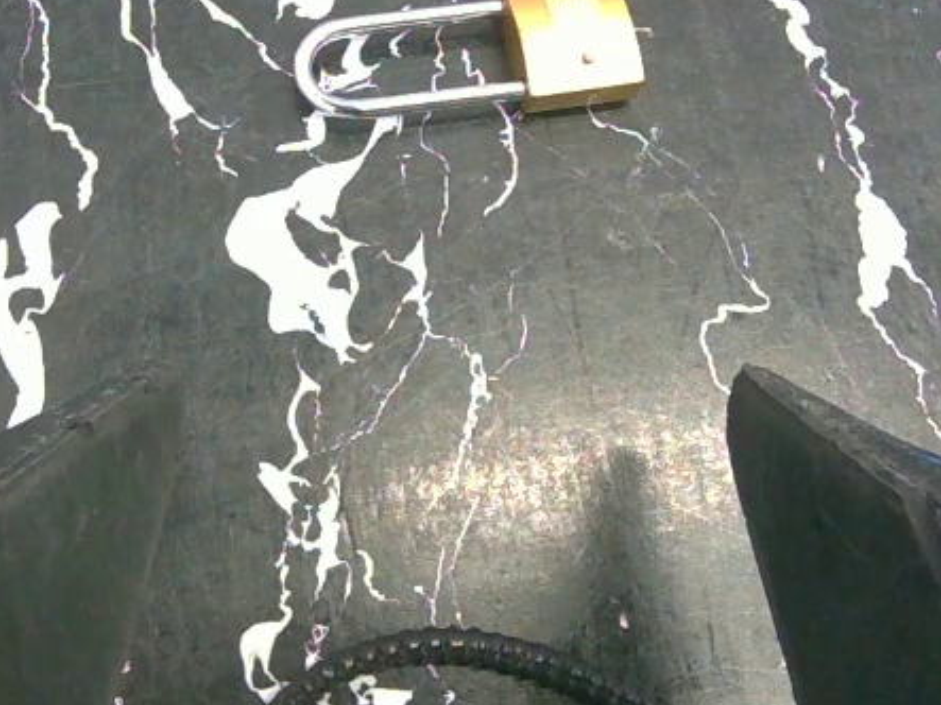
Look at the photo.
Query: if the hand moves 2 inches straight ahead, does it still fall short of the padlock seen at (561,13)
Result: yep
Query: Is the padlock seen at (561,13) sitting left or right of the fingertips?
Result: From what I can see, right.
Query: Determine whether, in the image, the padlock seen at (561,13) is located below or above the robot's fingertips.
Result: In the image, the padlock seen at (561,13) is above the robot's fingertips.
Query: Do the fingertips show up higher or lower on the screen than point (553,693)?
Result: The fingertips are higher in the photo.
